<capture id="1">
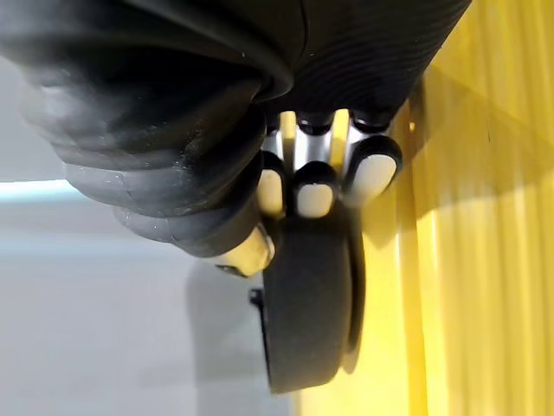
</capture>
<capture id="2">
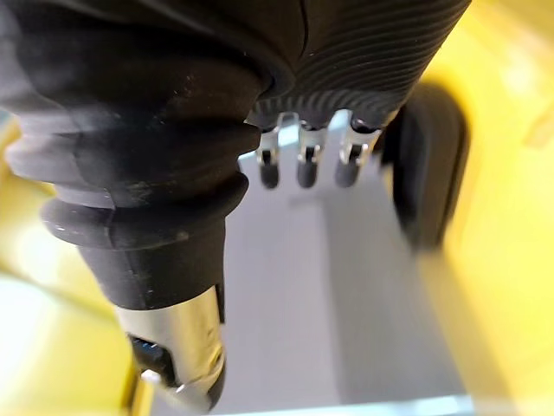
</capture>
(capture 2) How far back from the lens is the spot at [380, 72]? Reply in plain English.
Its depth is about 8.3 centimetres.
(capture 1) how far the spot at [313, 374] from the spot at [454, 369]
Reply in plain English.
Roughly 9.3 centimetres.
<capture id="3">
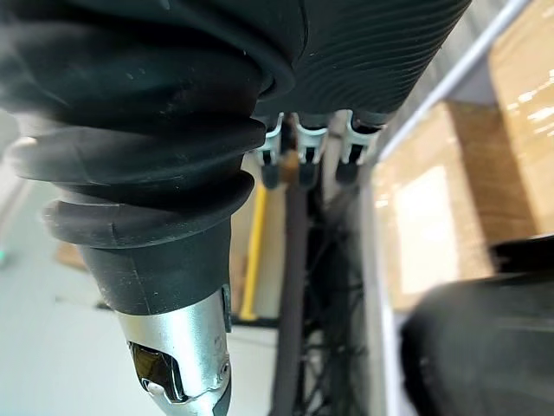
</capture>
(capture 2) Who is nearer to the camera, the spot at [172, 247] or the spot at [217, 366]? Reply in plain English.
The spot at [172, 247] is closest.
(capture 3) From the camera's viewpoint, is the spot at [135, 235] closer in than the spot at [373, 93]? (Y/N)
Y.
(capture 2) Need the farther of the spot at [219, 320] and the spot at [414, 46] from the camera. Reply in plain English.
The spot at [219, 320] is further.
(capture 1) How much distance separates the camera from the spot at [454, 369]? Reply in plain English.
Roughly 13.9 centimetres from the viewpoint.
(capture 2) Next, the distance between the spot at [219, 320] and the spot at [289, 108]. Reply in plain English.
~8.9 centimetres
